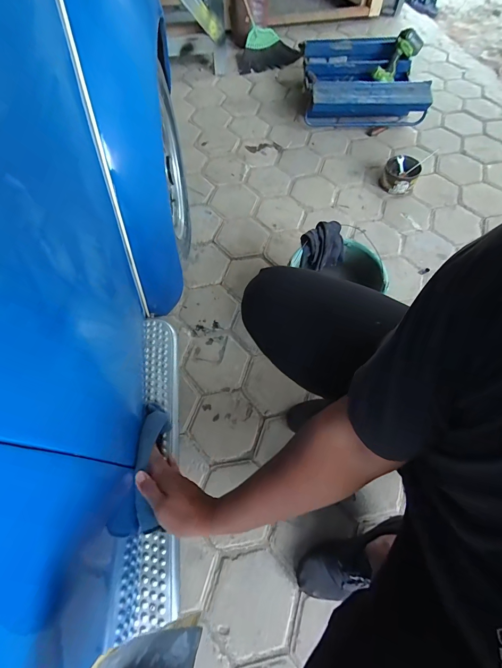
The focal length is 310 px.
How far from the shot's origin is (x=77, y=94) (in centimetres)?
44.4

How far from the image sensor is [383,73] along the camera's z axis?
4.789 ft

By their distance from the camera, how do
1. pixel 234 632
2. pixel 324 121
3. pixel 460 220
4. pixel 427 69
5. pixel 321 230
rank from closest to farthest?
pixel 234 632, pixel 321 230, pixel 460 220, pixel 324 121, pixel 427 69

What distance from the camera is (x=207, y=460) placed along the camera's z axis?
2.832ft

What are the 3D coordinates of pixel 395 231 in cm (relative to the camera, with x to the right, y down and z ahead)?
(58.2, -41.4, 125.3)

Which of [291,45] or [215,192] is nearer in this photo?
[215,192]

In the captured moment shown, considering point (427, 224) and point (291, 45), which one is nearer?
point (427, 224)

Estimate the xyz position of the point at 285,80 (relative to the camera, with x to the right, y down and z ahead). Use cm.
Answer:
(19.0, -138.4, 169.5)

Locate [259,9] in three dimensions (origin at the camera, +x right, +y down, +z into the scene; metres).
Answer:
(0.049, -1.810, 1.731)

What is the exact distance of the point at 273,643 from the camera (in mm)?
686

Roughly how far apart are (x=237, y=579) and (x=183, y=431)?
0.376m

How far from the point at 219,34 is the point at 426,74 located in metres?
1.117

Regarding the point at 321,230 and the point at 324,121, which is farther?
the point at 324,121

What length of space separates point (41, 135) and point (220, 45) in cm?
183.6

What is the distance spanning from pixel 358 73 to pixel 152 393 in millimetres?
1723

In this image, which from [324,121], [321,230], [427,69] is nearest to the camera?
[321,230]

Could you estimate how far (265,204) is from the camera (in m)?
1.271

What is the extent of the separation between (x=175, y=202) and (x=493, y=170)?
4.414 ft

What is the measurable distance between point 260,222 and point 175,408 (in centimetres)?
88.4

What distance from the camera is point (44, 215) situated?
31.4 cm

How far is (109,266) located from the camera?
47.9cm

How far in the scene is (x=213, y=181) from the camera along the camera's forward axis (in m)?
1.368

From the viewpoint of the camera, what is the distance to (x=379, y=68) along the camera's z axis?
143.5 centimetres
